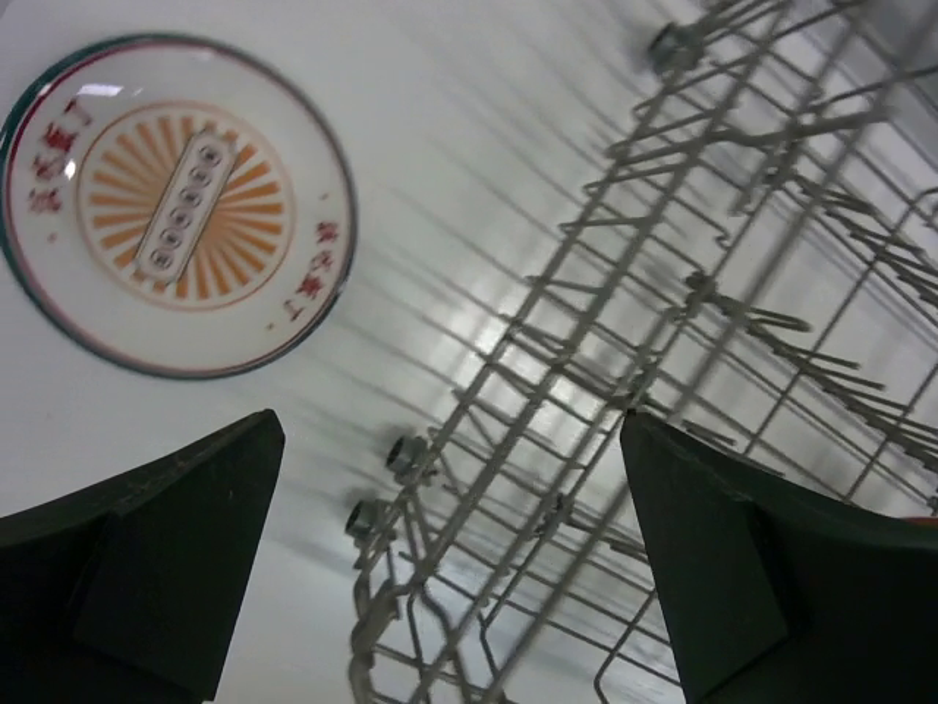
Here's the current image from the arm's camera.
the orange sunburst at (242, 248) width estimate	12.3cm.
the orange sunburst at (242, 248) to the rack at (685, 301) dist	31.5cm.
